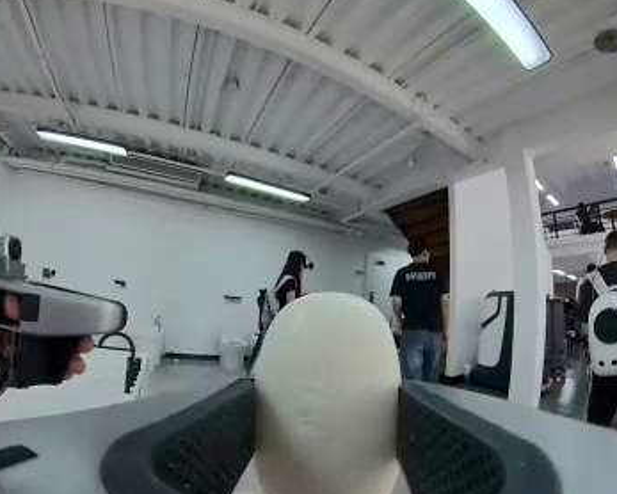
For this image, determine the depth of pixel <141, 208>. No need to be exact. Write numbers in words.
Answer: three hundred eighty centimetres
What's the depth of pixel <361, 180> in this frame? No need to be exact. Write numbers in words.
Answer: three hundred seventy-two centimetres
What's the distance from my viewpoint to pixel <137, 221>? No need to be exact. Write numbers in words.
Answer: three hundred seventy-seven centimetres
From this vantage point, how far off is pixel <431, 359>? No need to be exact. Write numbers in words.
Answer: two hundred eight centimetres
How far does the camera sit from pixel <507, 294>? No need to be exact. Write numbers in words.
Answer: two hundred thirty centimetres
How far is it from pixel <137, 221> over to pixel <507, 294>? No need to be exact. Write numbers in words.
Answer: four hundred ninety-one centimetres
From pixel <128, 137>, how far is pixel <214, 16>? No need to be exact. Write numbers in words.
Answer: two hundred thirty-nine centimetres
